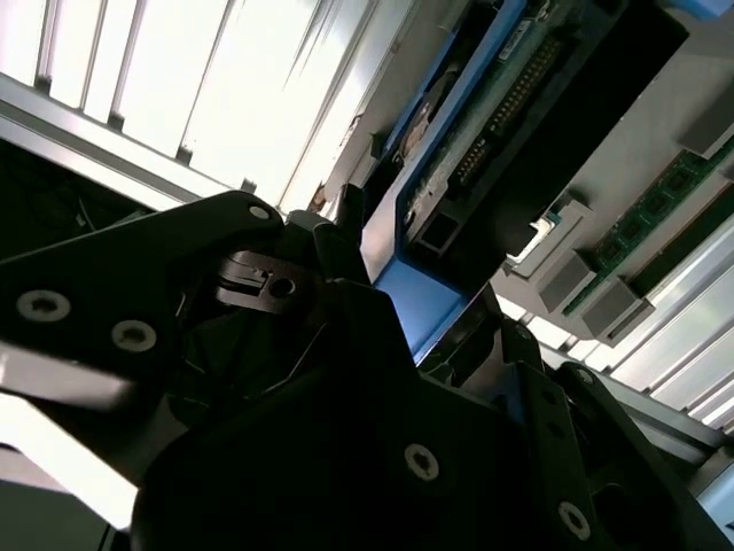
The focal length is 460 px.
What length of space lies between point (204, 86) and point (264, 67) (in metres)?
0.034

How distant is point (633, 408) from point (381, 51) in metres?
0.317

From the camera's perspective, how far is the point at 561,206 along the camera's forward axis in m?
0.249

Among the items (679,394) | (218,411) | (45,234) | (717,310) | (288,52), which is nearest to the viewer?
(218,411)

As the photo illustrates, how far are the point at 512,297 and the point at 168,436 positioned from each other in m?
0.252

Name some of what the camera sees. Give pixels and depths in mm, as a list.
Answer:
- disk (482,150): 105 mm

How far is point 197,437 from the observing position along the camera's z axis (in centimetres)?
6.2

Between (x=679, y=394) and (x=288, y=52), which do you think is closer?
(x=288, y=52)

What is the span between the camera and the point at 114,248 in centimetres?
7.8

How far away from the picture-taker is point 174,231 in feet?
0.293

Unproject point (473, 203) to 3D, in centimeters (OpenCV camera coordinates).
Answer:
(2.5, -1.6, 10.5)

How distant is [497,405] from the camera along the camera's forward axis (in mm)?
98

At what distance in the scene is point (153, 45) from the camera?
229 mm

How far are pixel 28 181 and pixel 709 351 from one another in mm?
1389

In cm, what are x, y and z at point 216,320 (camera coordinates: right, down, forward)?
(-3.2, 1.0, 9.8)

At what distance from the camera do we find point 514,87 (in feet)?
0.336

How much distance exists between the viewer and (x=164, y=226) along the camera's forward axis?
0.292 ft

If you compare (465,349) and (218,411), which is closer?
(218,411)
